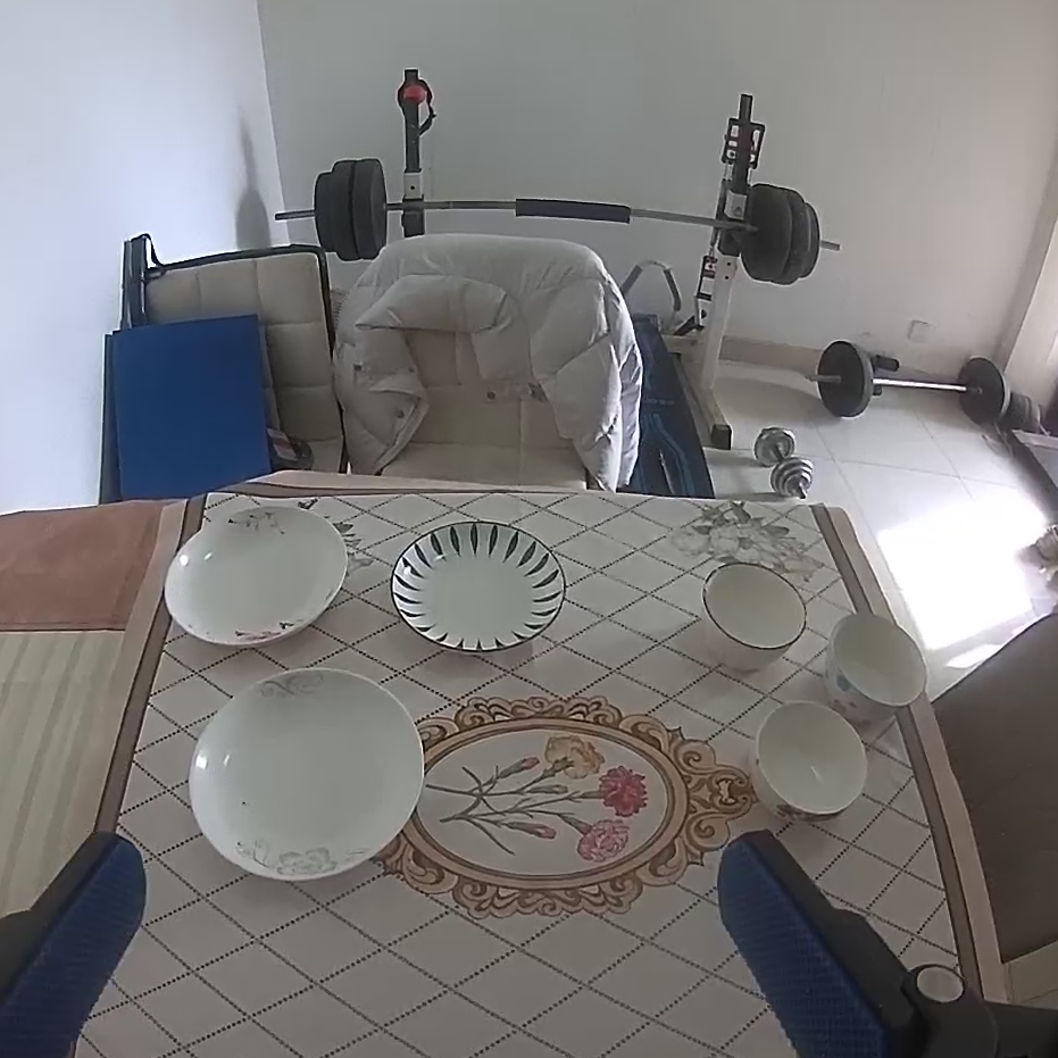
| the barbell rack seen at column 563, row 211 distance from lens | 1.75 m. |
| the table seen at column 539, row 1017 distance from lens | 0.48 m. |
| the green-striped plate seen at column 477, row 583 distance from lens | 0.76 m. |
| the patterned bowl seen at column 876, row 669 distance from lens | 0.62 m. |
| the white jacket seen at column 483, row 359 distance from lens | 1.26 m. |
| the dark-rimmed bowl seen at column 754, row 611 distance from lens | 0.69 m. |
